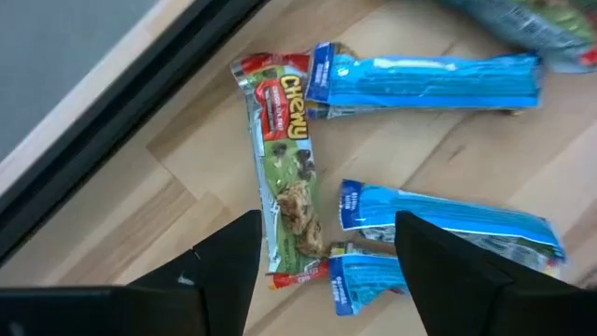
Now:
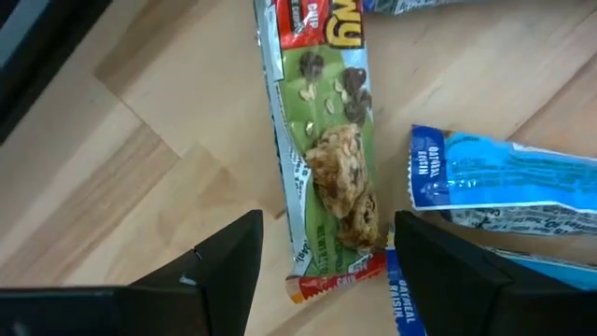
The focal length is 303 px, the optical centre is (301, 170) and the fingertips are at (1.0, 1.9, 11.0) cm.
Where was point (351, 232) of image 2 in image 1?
[305, 244]
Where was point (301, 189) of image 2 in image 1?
[274, 218]
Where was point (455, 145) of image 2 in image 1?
[365, 191]
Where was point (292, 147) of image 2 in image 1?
[269, 193]
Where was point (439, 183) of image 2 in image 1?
[356, 213]
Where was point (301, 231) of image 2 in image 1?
[274, 243]
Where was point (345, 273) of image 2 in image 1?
[302, 273]
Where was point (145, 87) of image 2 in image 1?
[178, 156]
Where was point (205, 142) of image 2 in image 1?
[214, 190]
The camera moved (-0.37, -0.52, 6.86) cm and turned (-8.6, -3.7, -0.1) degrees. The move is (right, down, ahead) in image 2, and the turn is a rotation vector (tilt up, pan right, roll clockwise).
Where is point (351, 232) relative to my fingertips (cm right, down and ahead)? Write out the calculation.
Match in image 1: (305, 244)
Lens distortion: small
Without the rotation = (305, 244) rotated by (8.6, 3.7, 0.1) degrees = (324, 197)
Shift in y = 197 - 232 = -35 px
Pixels from centre = 197 - 170 = 27 px
Depth = (focal length * move down - pixels from centre * move ahead) / shift = (303 * (-0.52) - 27 * 6.86) / (-35) = (-157.56 - 185.22) / (-35) = -342.78 / (-35) = 9.8 cm
Right of the camera = (x - centre x) * depth / focal length = (351 - 301) * 9.8 / 303 = 1.6 cm
Down from the camera = (y - centre y) * depth / focal length = (232 - 170) * 9.8 / 303 = 2.0 cm
Offset = (right, down, depth) - fingertips = (1.6, 2.0, 9.8) - (1.0, 1.9, 11.0) = (0.6, 0.1, -1.2) cm
Between the fingers? yes
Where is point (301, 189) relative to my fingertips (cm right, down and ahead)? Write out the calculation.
Match in image 1: (274, 218)
Lens distortion: small, but the point shifts too little to triangulate reliably
Depth by eye: about 9.3 cm
Right of the camera = (x - centre x) * depth / focal length = (301 - 301) * 9.3 / 303 = 0.0 cm
Down from the camera = (y - centre y) * depth / focal length = (189 - 170) * 9.3 / 303 = 0.6 cm
Offset = (right, down, depth) - fingertips = (0.0, 0.6, 9.3) - (1.0, 1.9, 11.0) = (-1.0, -1.3, -1.7) cm
Between the fingers? no
